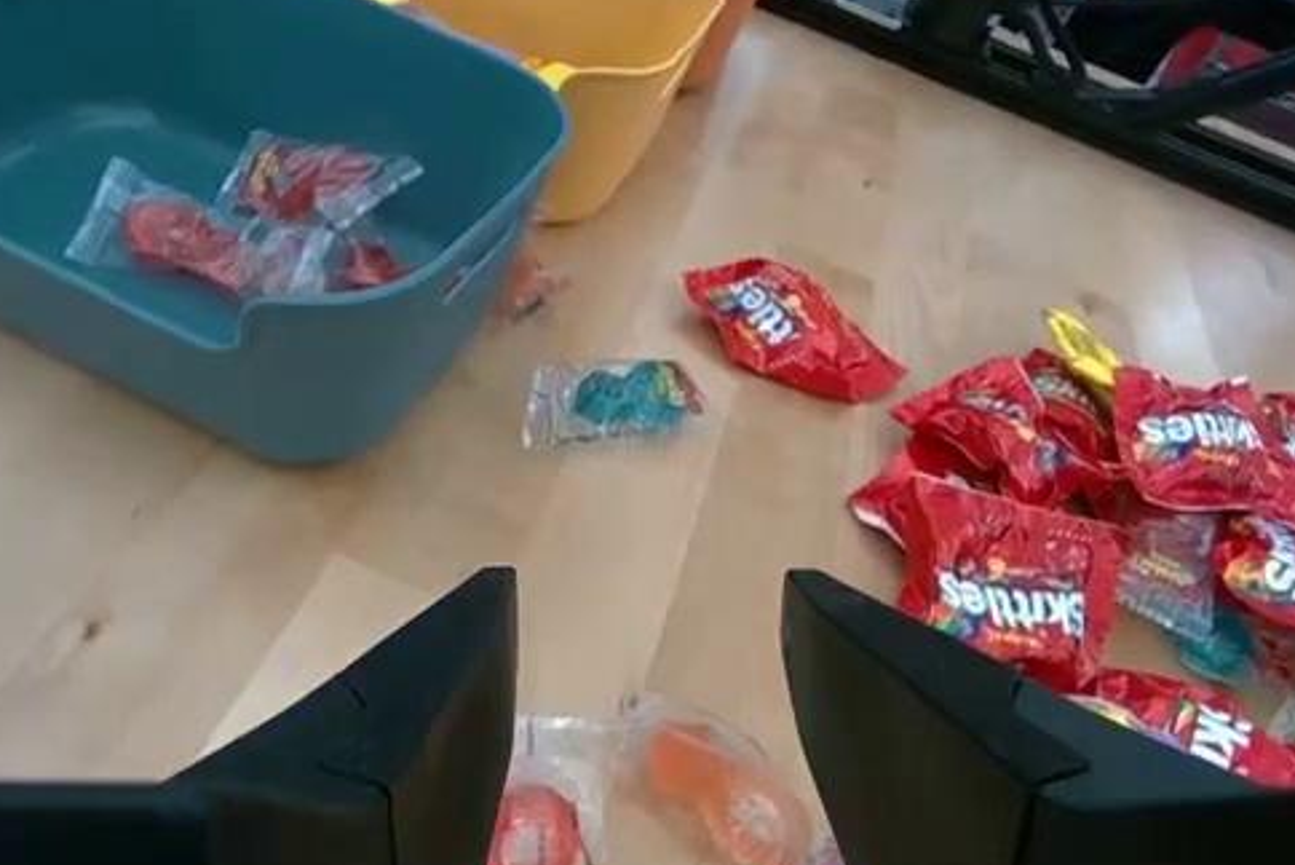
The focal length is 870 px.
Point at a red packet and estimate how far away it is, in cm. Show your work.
Position in the image: (790, 338)
Endpoints: (718, 268), (854, 400)
Size in the image = √((854 − 718)² + (400 − 268)²) = 190 px
True size ≈ 7.7 cm
Distance from the camera = focal length × true size ÷ size in the image = 870 × 7.7 ÷ 190 = 35.3 cm
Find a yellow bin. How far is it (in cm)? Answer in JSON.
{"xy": [608, 17], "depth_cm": 41.9}
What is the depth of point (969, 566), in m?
0.273
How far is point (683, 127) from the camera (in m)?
0.460
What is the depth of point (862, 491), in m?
0.306
